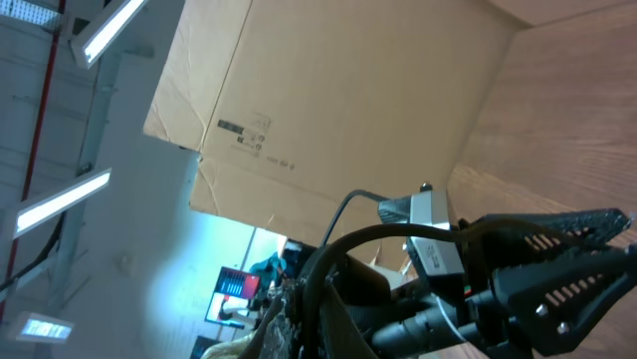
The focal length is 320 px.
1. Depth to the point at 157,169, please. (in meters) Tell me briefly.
Maybe 3.29 m.
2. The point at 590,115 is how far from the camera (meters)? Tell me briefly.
0.58 m or so.
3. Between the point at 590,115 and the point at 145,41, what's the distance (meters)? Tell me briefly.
Roughly 3.41 m.
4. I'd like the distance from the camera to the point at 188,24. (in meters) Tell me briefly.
Depth: 0.76 m.
